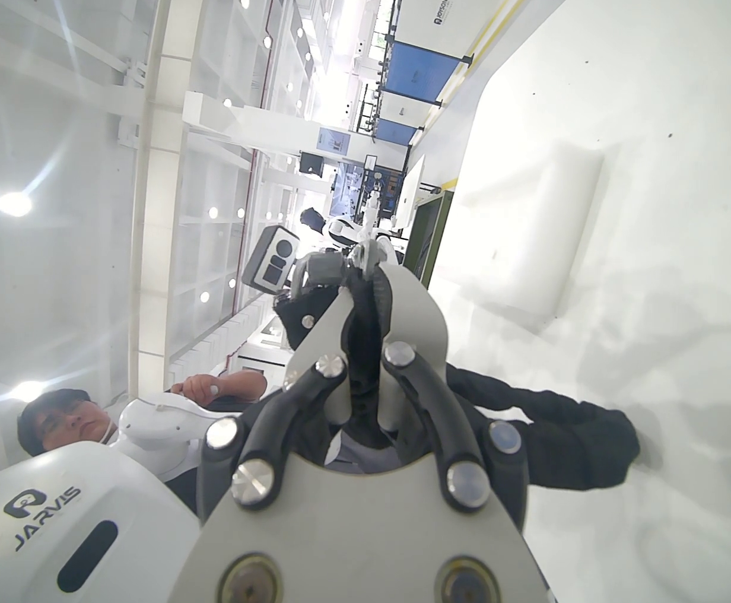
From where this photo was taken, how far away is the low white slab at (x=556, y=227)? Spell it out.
Twenty-six centimetres
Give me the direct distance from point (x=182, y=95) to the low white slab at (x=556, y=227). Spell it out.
Four hundred forty-seven centimetres
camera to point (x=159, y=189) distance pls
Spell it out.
Three hundred forty-one centimetres
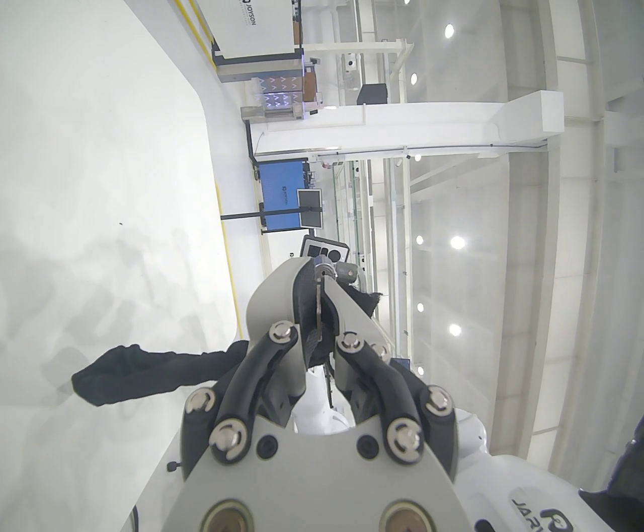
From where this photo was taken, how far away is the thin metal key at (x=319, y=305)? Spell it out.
Twelve centimetres
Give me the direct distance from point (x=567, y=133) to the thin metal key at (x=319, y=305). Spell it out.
Five hundred thirty-one centimetres
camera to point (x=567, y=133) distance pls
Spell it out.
Three hundred twenty-two centimetres
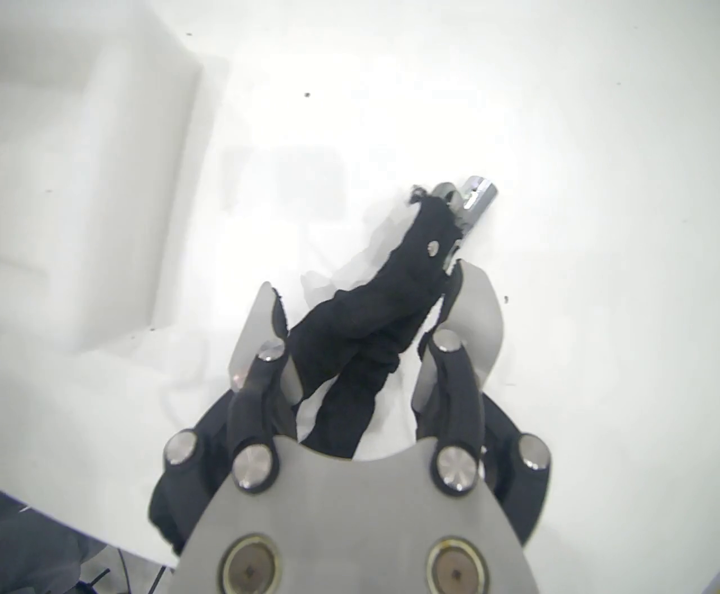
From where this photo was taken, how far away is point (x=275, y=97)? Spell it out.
Fourteen centimetres
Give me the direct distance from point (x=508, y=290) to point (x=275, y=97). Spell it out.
Seventeen centimetres
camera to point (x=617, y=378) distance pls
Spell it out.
Seventeen centimetres
